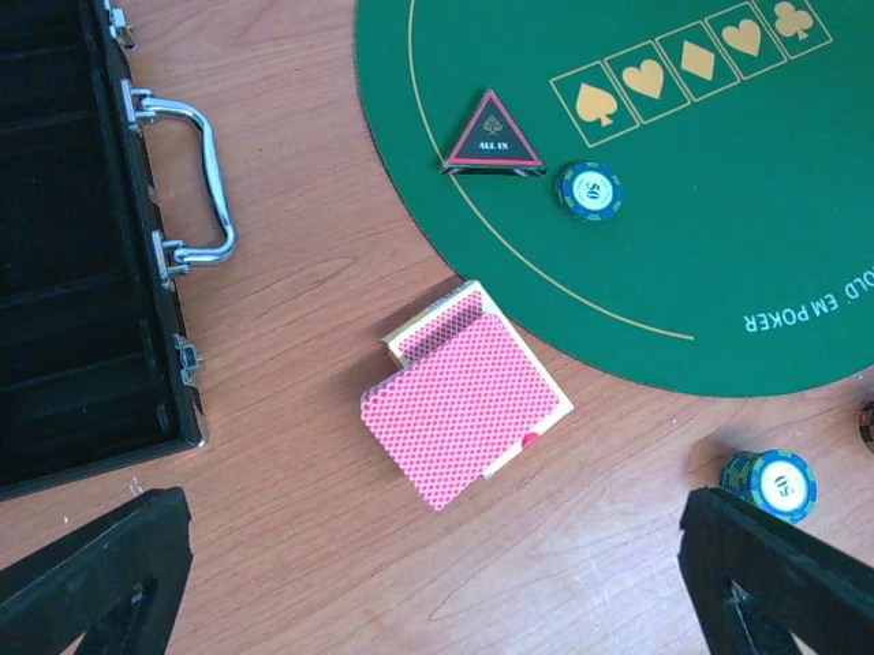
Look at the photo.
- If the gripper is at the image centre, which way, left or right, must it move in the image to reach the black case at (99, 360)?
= left
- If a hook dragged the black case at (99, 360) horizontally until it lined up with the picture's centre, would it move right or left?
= right
